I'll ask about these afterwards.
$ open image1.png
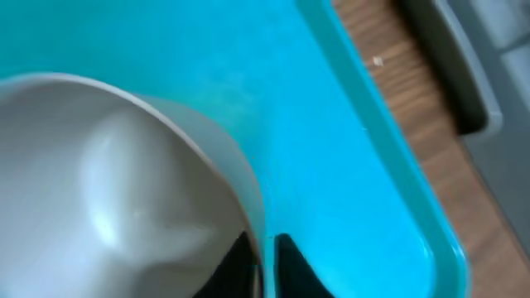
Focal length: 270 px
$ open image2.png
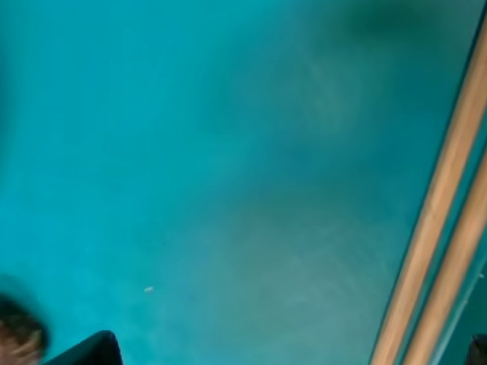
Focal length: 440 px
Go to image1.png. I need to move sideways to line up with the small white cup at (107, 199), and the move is 7.4 cm left.
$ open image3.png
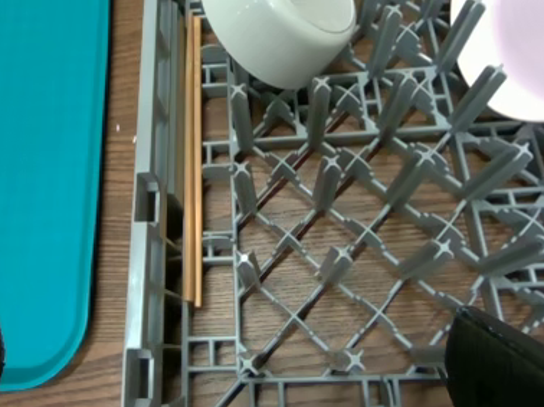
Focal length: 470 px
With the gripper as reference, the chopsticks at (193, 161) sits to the left.
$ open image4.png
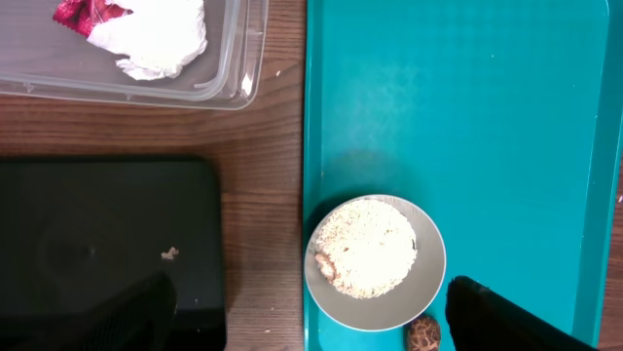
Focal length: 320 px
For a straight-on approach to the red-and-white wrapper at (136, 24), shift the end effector 13.0 cm left and 7.2 cm up.
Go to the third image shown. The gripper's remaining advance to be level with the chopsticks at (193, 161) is 24.5 cm.
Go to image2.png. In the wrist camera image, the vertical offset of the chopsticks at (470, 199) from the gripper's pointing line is 1.8 cm up.
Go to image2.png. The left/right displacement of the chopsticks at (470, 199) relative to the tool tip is 5.2 cm right.
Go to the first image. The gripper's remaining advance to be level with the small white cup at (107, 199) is 3.2 cm.
